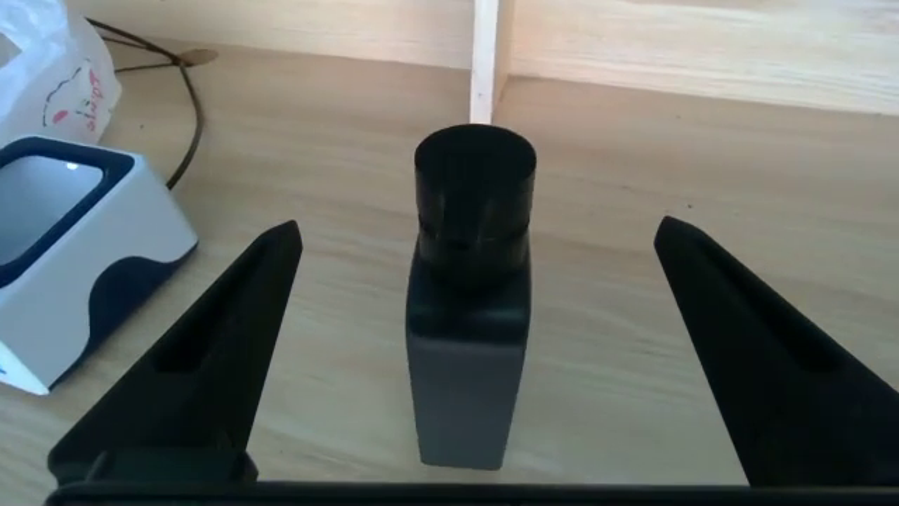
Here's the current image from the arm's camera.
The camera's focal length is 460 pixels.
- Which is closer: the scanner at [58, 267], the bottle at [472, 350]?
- The bottle.
